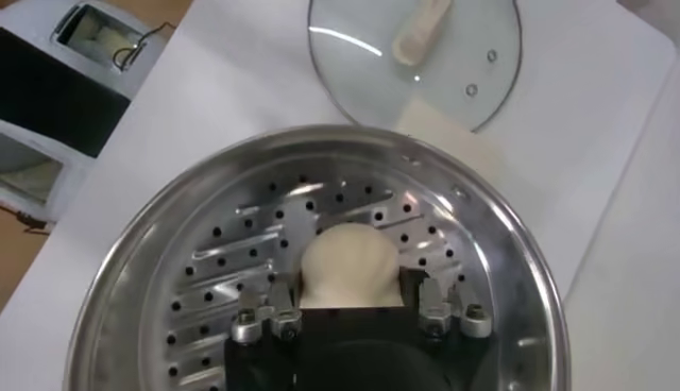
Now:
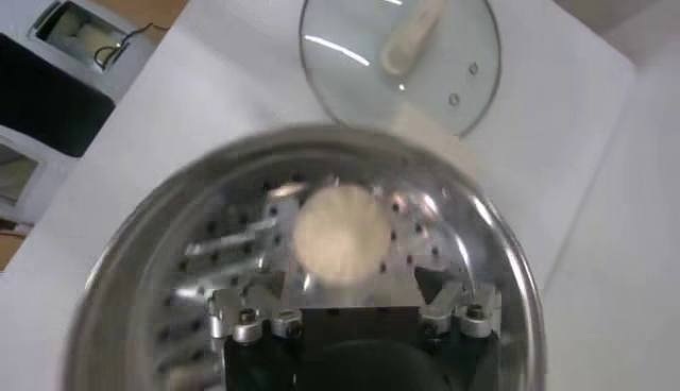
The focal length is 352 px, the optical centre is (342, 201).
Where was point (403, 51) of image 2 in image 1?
[415, 40]
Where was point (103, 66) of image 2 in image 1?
[121, 67]
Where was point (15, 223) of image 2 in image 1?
[45, 222]
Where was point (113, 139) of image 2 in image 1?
[124, 141]
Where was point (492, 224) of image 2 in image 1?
[509, 224]
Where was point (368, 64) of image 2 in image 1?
[380, 54]
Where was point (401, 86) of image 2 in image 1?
[416, 77]
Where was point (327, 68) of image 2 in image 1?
[337, 61]
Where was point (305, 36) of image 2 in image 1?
[313, 29]
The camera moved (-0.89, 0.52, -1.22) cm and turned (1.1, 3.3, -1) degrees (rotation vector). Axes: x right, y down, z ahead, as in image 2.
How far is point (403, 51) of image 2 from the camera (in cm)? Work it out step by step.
Same point in image 1: (415, 40)
Lens distortion: small
Corrected for the turn = (415, 40) rotated by (-1.1, -3.3, 1) degrees = (396, 51)
Disparity in x = 396 - 403 = -7 px, too small to triangulate
Estimated depth ≈ 40.7 cm
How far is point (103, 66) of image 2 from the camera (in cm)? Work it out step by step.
Same point in image 1: (121, 67)
Lens distortion: small
Corrected for the turn = (121, 67) rotated by (-1.1, -3.3, 1) degrees = (96, 66)
Disparity in x = 96 - 103 = -7 px, too small to triangulate
Estimated depth ≈ 92.9 cm
